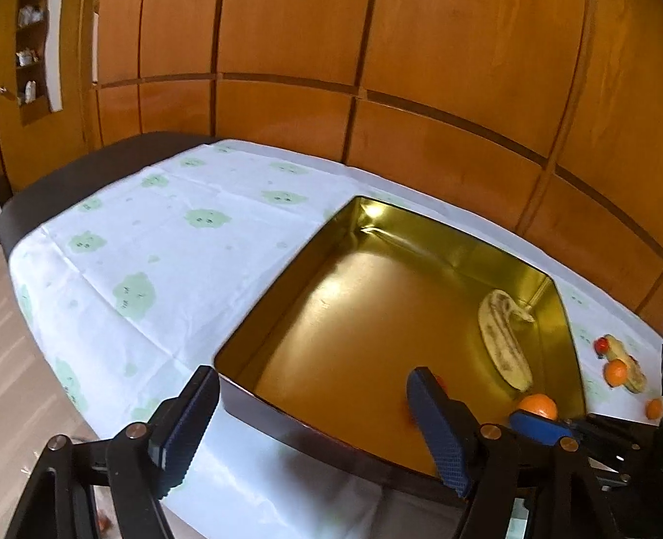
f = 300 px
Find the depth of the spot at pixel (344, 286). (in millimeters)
about 301 millimeters

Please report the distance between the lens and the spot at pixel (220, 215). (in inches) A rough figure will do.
about 15 inches

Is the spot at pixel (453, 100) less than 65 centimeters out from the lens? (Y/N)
Y

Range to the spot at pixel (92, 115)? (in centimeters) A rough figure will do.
about 89 centimeters

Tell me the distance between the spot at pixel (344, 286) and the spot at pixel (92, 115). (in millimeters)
about 1422 millimeters

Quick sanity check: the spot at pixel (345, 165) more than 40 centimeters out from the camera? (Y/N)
Y

